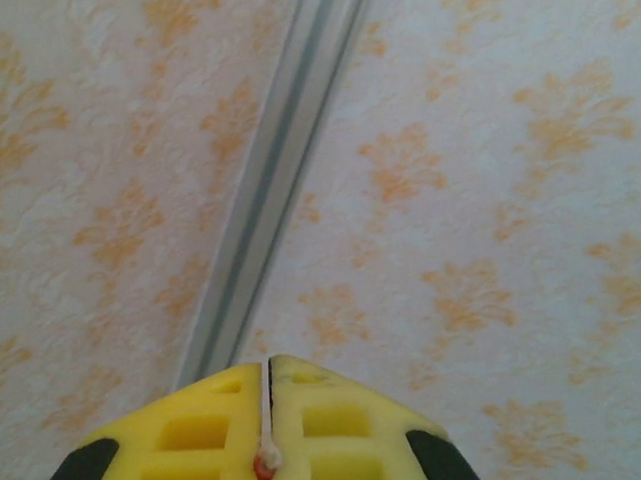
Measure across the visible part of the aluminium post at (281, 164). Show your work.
Actual size ≈ 4.0 cm
Edge pixels: (249, 154), (303, 171)
Apparent size = √((303 - 249)² + (171 - 154)²) = 57 px
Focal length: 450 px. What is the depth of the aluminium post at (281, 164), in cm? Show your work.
Distance = focal length · actual size / apparent size = 450 · 4.0 / 57 = 31.6 cm
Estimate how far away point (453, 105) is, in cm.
26.9
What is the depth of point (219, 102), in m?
0.254
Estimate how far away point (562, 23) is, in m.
0.236
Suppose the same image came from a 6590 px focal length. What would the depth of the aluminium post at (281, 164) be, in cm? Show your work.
Distance = focal length · actual size / apparent size = 6590 · 4.0 / 57 = 462.5 cm
